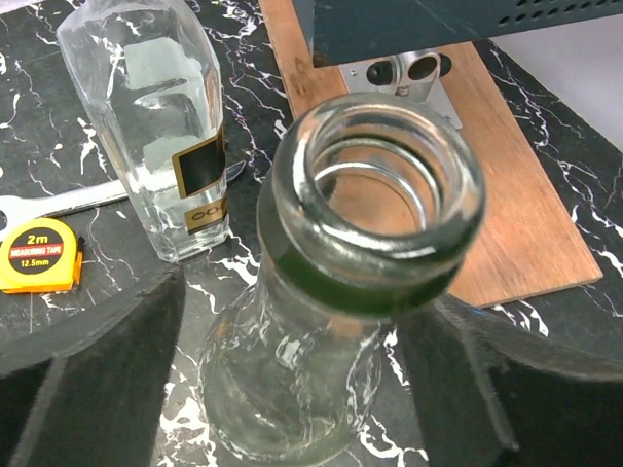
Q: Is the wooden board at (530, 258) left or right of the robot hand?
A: Right
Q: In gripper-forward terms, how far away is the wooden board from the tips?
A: 13.7 cm
